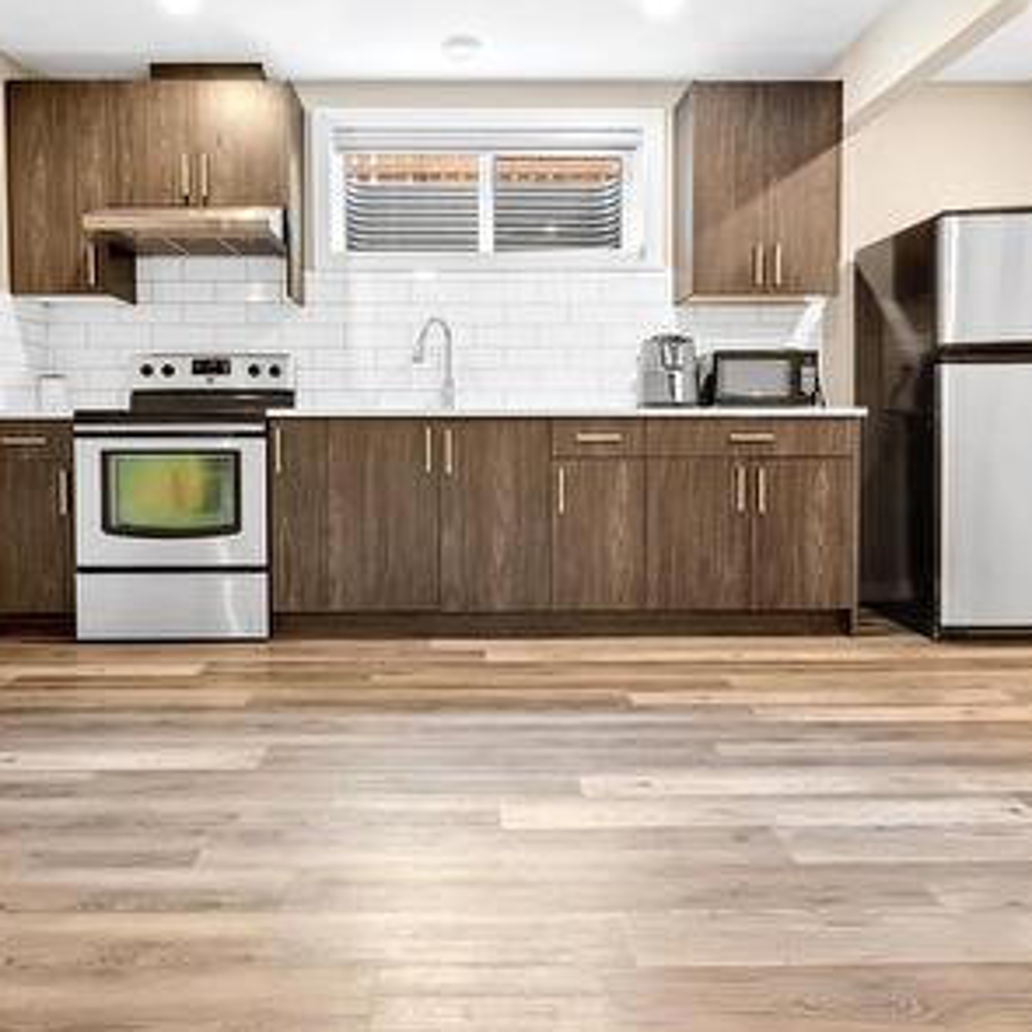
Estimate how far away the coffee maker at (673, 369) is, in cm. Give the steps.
Edge pixels: (669, 331), (669, 407)
Physical size ≈ 32.5 cm
Size in the image = 407 - 331 = 76 px
Focal length ≈ 1140 px
Distance from the camera = focal length × physical size / size in the image = 1140 × 32.5 / 76 = 487.5 cm
